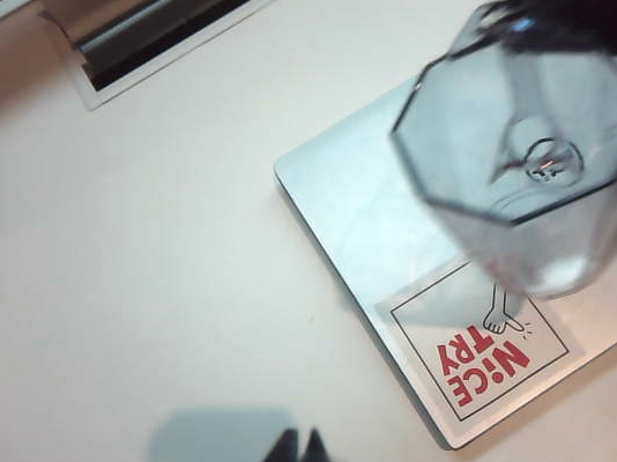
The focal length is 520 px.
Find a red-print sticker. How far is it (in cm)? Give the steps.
Pixel: (483, 338)
Edge pixels: (443, 276), (518, 391)
Apparent span = √((518 - 443)² + (391 - 276)²) = 137 px
Real span ≈ 8.1 cm
Depth = focal length · real span / apparent span = 520 · 8.1 / 137 = 30.7 cm
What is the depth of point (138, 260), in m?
0.390
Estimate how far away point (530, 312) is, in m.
0.321
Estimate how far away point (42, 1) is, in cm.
45.8
